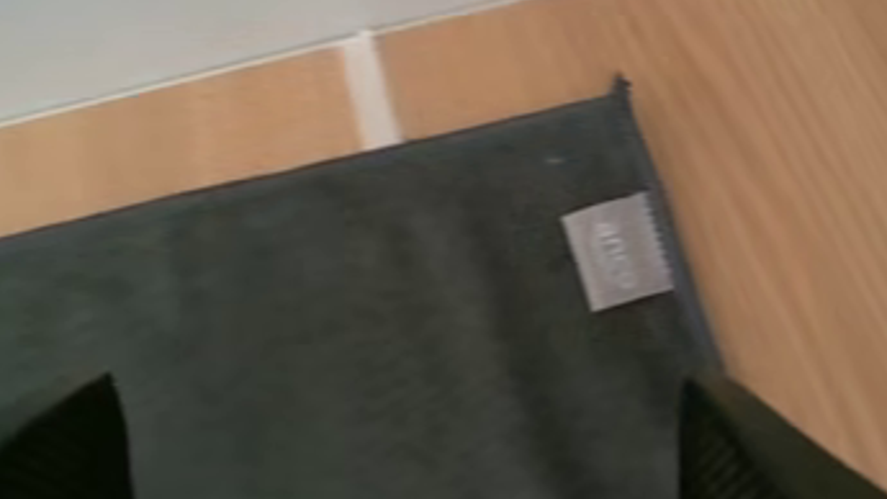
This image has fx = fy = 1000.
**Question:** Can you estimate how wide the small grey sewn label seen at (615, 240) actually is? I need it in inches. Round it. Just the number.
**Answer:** 1

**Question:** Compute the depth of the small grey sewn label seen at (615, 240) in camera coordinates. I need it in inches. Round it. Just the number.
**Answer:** 12

